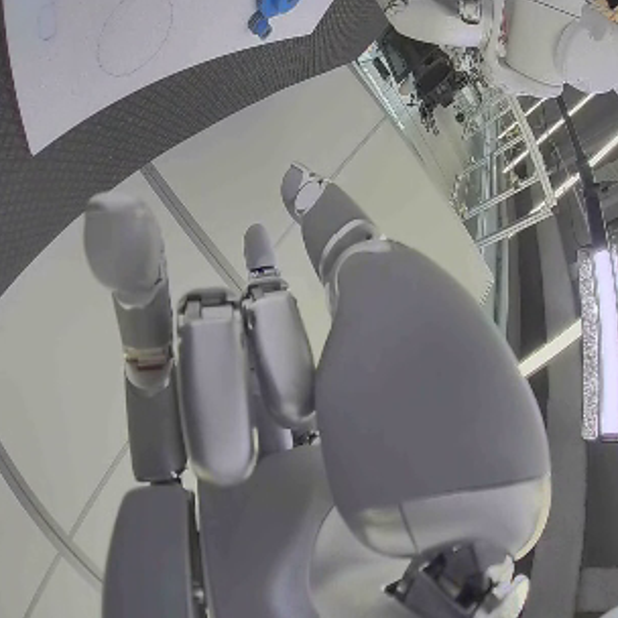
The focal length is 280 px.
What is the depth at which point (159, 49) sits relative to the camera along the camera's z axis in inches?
6.91

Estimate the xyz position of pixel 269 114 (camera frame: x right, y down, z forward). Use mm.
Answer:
(-197, -709, 1129)

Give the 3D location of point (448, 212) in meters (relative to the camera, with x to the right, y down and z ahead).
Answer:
(0.801, -0.442, 1.405)

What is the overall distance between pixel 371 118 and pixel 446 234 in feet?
2.224

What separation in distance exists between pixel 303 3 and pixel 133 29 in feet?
0.772

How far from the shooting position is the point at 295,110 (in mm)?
1171

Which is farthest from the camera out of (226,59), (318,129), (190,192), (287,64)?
(318,129)

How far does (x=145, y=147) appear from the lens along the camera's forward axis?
0.278m

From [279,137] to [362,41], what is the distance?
0.647 meters

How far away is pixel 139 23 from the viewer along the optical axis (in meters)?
0.137

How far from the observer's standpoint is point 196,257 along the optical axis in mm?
1016

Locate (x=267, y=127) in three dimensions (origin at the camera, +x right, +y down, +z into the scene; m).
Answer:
(-0.202, -0.655, 1.128)

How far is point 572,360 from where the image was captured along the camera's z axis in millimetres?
1670

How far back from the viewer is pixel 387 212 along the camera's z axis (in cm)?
131.4

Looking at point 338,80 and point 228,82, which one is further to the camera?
point 338,80

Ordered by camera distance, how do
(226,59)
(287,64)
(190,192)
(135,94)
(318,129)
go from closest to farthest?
(135,94) < (226,59) < (287,64) < (190,192) < (318,129)

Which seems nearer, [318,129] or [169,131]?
[169,131]

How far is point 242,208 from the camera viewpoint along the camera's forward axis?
1.092m

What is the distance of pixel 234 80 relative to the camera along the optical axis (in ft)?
1.060

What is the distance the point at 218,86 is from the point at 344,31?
0.317 m

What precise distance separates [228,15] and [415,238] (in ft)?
4.329

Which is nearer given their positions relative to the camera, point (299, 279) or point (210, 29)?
point (210, 29)

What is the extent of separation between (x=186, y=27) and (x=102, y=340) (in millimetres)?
1124
